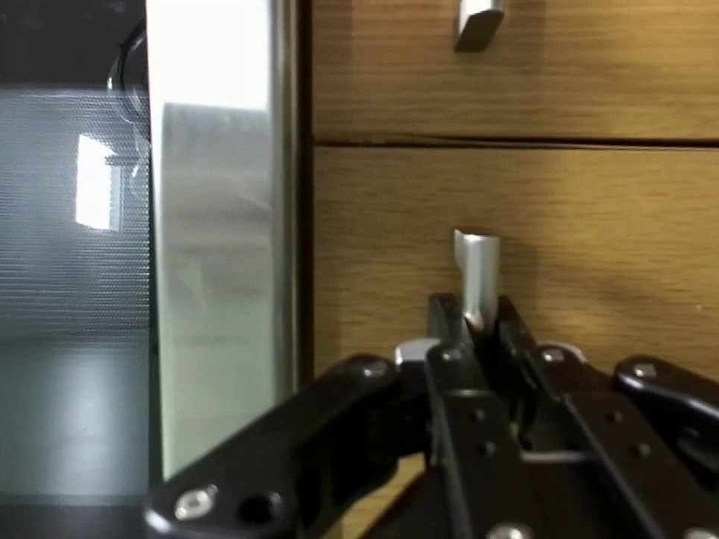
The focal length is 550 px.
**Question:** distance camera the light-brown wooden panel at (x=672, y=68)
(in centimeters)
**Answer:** That's 17.4cm.

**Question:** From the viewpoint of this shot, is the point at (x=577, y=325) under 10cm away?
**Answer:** no

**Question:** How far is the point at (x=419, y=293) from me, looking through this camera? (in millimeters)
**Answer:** Looks like 182mm.

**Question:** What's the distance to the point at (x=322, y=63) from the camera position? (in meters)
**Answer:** Close to 0.176m.

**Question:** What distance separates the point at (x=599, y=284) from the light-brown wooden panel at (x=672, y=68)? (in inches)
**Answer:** 2.9in

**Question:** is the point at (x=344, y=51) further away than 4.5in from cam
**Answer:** yes

